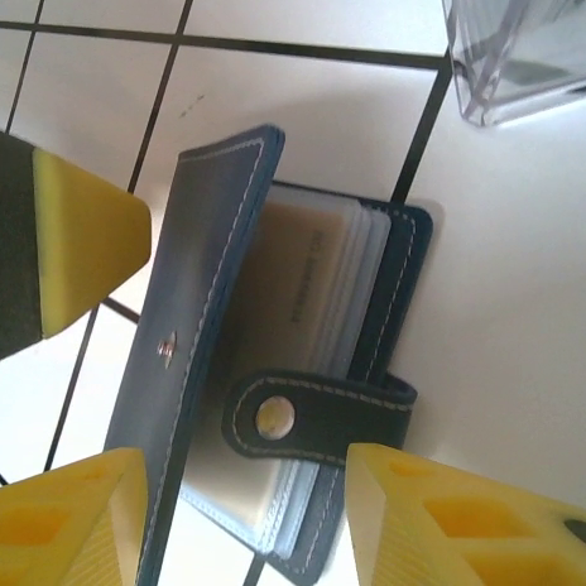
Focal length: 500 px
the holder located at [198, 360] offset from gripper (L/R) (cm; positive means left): 0.9
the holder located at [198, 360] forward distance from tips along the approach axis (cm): 0.9
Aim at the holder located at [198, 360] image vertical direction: up
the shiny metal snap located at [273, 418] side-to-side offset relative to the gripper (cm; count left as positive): -0.6
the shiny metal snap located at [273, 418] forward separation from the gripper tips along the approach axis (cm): 1.5
